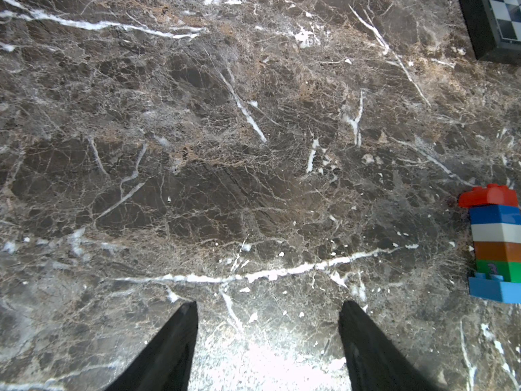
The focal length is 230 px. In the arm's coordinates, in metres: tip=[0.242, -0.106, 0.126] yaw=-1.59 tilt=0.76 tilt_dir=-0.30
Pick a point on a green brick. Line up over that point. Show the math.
Green brick: pixel (514, 270)
Going straight down, the gripper lands at: (232, 277)
Offset right in the image ≈ 0.292 m
Offset up in the image ≈ -0.001 m
Image right, in the arm's axes = (cos(yaw), sin(yaw)) = (cos(-1.59), sin(-1.59)) = (-0.019, -1.000)
Image up, in the arm's axes = (-sin(yaw), cos(yaw)) = (1.000, -0.019)
Move = offset right × image right + offset up × image up = 0.292 × (-0.019, -1.000) + (-0.001) × (1.000, -0.019) = (-0.007, -0.292) m
Target = tip + move = (0.242, -0.106) + (-0.007, -0.292) = (0.235, -0.398) m
Length of the move = √((-0.007)² + (-0.292)²) = 0.292 m
Already lined up (within 0.02 m)? 0.292 ≥ 0.02, so no
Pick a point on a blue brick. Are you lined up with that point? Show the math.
Blue brick: pixel (487, 215)
Going straight down, the gripper lands at: (232, 277)
Offset right in the image ≈ 0.290 m
Offset up in the image ≈ 0.056 m
Image right, in the arm's axes = (cos(yaw), sin(yaw)) = (cos(-1.59), sin(-1.59)) = (-0.019, -1.000)
Image up, in the arm's axes = (-sin(yaw), cos(yaw)) = (1.000, -0.019)
Move = offset right × image right + offset up × image up = 0.290 × (-0.019, -1.000) + 0.056 × (1.000, -0.019) = (0.050, -0.291) m
Target = tip + move = (0.242, -0.106) + (0.050, -0.291) = (0.292, -0.397) m
Length of the move = √(0.050² + (-0.291)²) = 0.295 m
Lined up (within 0.02 m)? 0.295 ≥ 0.02, so no
